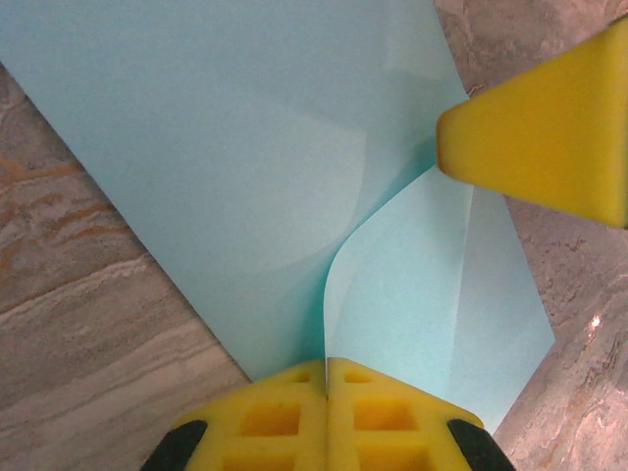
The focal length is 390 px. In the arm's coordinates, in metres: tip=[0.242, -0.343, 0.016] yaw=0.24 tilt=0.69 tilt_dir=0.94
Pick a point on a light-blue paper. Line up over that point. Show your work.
Light-blue paper: at (247, 130)
Where the gripper would land: (319, 378)
Offset right in the image: about -0.019 m
Offset up in the image: about 0.058 m
Image right, in the arm's axes = (cos(yaw), sin(yaw)) = (cos(0.24), sin(0.24)) = (0.971, 0.238)
Image up, in the arm's axes = (-sin(yaw), cos(yaw)) = (-0.238, 0.971)
Move = offset right * image right + offset up * image up = -0.019 * (0.971, 0.238) + 0.058 * (-0.238, 0.971) = (-0.032, 0.052) m
Target = tip + move = (0.242, -0.343) + (-0.032, 0.052) = (0.210, -0.291) m
Length of the move = sqrt((-0.032)^2 + 0.052^2) = 0.061 m
Lined up to begin with (within 0.02 m)? 0.061 >= 0.02, so no
